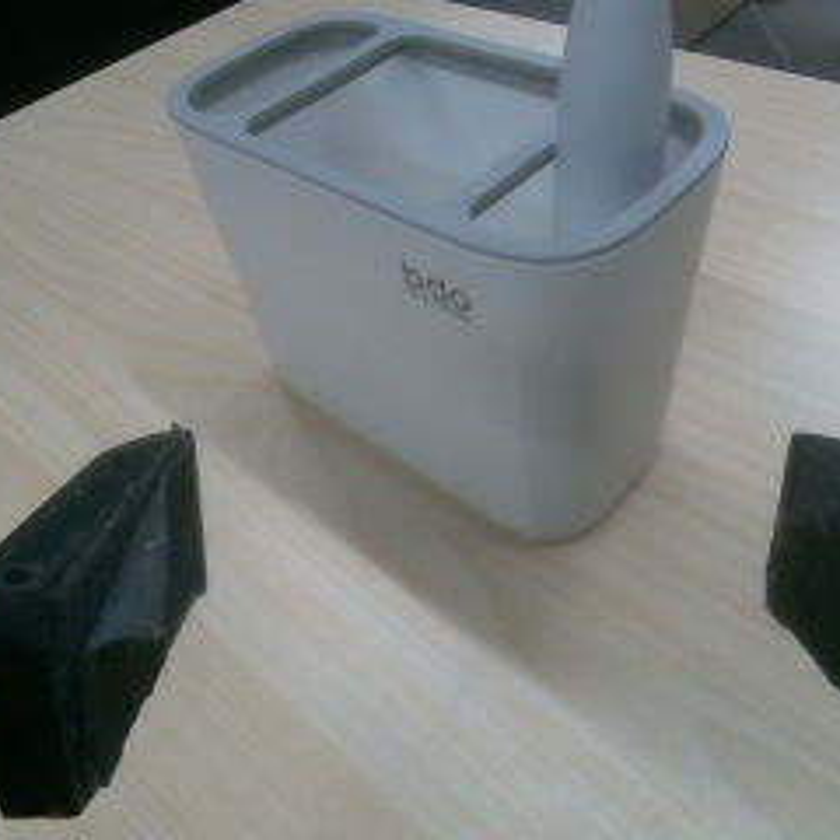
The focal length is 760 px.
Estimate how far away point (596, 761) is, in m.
0.195
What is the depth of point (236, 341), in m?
0.319
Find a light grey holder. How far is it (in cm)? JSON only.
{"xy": [470, 330], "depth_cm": 17.6}
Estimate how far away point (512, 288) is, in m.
0.158
